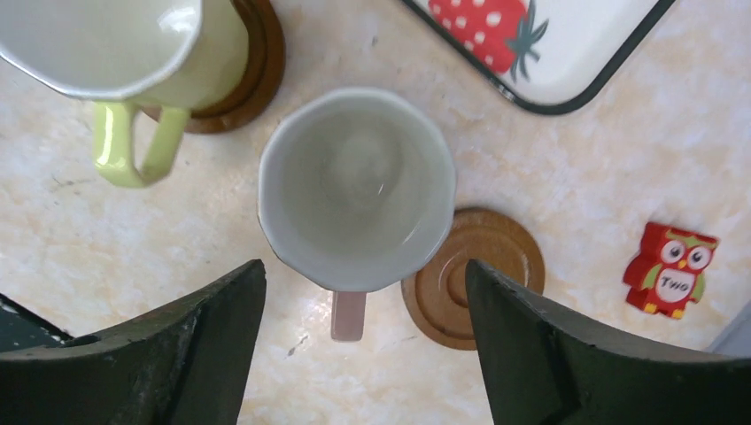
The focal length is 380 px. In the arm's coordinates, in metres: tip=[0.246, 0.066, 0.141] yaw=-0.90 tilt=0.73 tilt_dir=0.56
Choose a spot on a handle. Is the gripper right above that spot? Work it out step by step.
Handle: at (348, 305)
Spot straight below the gripper: (361, 255)
Offset right in the image ≈ -0.006 m
Offset up in the image ≈ -0.025 m
Image right, in the arm's axes = (cos(yaw), sin(yaw)) = (cos(-0.90), sin(-0.90)) = (0.622, -0.783)
Image up, in the arm's axes = (-sin(yaw), cos(yaw)) = (0.783, 0.622)
Move = offset right × image right + offset up × image up = -0.006 × (0.622, -0.783) + (-0.025) × (0.783, 0.622) = (-0.023, -0.011) m
Target = tip + move = (0.246, 0.066) + (-0.023, -0.011) = (0.223, 0.055) m
Length of the move = √((-0.023)² + (-0.011)²) = 0.025 m
Lined up (within 0.02 m)? 0.025 ≥ 0.02, so no
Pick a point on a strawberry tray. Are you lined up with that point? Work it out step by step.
Strawberry tray: at (548, 48)
Spot straight below the gripper: (361, 255)
Offset right in the image ≈ 0.141 m
Offset up in the image ≈ 0.121 m
Image right, in the arm's axes = (cos(yaw), sin(yaw)) = (cos(-0.90), sin(-0.90)) = (0.622, -0.783)
Image up, in the arm's axes = (-sin(yaw), cos(yaw)) = (0.783, 0.622)
Move = offset right × image right + offset up × image up = 0.141 × (0.622, -0.783) + 0.121 × (0.783, 0.622) = (0.182, -0.035) m
Target = tip + move = (0.246, 0.066) + (0.182, -0.035) = (0.428, 0.031) m
Length of the move = √(0.182² + (-0.035)²) = 0.185 m
Lined up (within 0.02 m)? 0.185 ≥ 0.02, so no
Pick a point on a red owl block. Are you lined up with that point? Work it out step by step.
Red owl block: at (663, 274)
Spot straight below the gripper: (361, 255)
Offset right in the image ≈ 0.239 m
Offset up in the image ≈ -0.044 m
Image right, in the arm's axes = (cos(yaw), sin(yaw)) = (cos(-0.90), sin(-0.90)) = (0.622, -0.783)
Image up, in the arm's axes = (-sin(yaw), cos(yaw)) = (0.783, 0.622)
Move = offset right × image right + offset up × image up = 0.239 × (0.622, -0.783) + (-0.044) × (0.783, 0.622) = (0.114, -0.215) m
Target = tip + move = (0.246, 0.066) + (0.114, -0.215) = (0.360, -0.149) m
Length of the move = √(0.114² + (-0.215)²) = 0.243 m
Lined up (within 0.02 m)? 0.243 ≥ 0.02, so no
